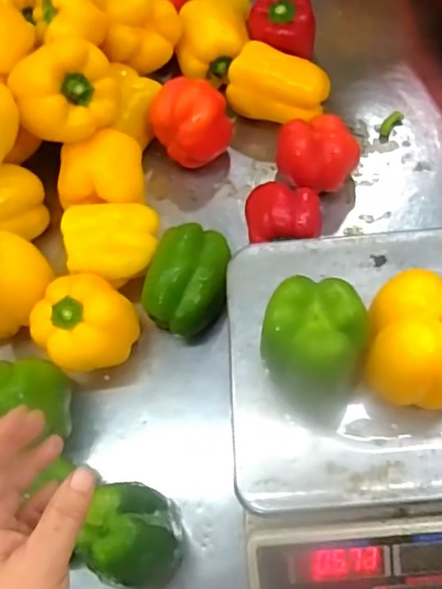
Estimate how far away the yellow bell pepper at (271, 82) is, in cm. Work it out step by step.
Edge pixels: (227, 73), (323, 109)
Actual size ≈ 11.8 cm
Apparent size = sqrt((323 - 227)^2 + (109 - 73)^2) = 103 px
Focal length ≈ 590 px
Depth = focal length * actual size / apparent size = 590 * 11.8 / 103 = 67.6 cm
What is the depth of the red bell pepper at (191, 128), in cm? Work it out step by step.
Edge pixels: (189, 78), (189, 169)
Actual size ≈ 10.1 cm
Apparent size = 169 - 78 = 91 px
Depth = focal length * actual size / apparent size = 590 * 10.1 / 91 = 65.5 cm
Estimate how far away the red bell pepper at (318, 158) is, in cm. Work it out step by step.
Edge pixels: (276, 153), (360, 153)
Actual size ≈ 9.2 cm
Apparent size = 360 - 276 = 84 px
Depth = focal length * actual size / apparent size = 590 * 9.2 / 84 = 64.6 cm
